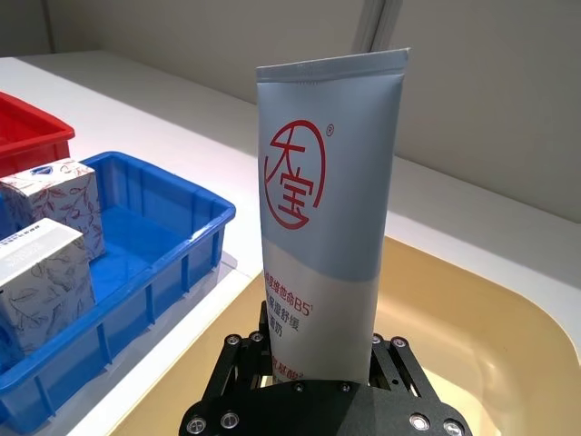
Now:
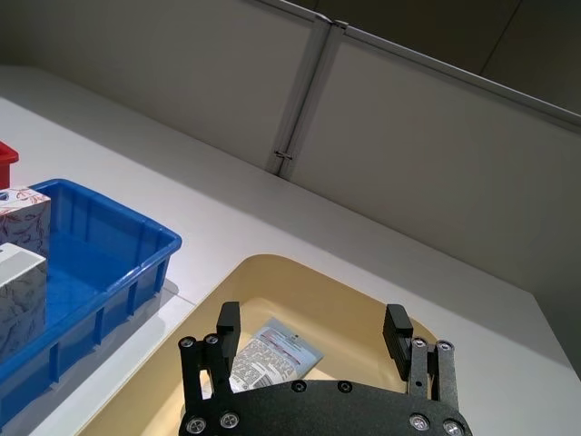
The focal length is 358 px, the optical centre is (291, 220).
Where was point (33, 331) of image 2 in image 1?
[82, 311]
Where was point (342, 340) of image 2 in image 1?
[427, 320]
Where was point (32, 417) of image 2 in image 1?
[87, 399]
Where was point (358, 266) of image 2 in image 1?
[442, 233]
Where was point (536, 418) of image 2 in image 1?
out of view
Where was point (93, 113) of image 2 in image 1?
[153, 87]
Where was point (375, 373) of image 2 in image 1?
[469, 361]
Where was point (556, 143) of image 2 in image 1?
out of view
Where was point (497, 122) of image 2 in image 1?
out of view
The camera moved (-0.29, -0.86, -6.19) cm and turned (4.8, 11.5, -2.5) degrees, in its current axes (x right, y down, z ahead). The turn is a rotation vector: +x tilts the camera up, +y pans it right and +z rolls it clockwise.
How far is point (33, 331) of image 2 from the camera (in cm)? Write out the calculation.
Match in image 1: (82, 311)
Lens distortion: small
With the camera's turn undone = (82, 311) rotated by (-4.8, -11.5, 2.5) degrees = (-42, 349)
Shift in x = -42 − 33 = -75 px
Pixels from centre = -42 − 291 = -333 px
Depth = (focal length × move right − pixels from centre × move ahead) / shift = (358 × (-0.29) − (-333) × (-6.19)) / (-75) = (-103.82 − 2061.27) / (-75) = -2165.09 / (-75) = 28.9 cm
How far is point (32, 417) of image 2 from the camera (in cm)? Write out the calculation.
Match in image 1: (87, 399)
Lens distortion: small
With the camera's turn undone = (87, 399) rotated by (-4.8, -11.5, 2.5) degrees = (-48, 459)
Shift in x = -48 − 32 = -80 px
Pixels from centre = -48 − 291 = -339 px
Depth = (focal length × move right − pixels from centre × move ahead) / shift = (358 × (-0.29) − (-339) × (-6.19)) / (-80) = (-103.82 − 2098.41) / (-80) = -2202.23 / (-80) = 27.5 cm
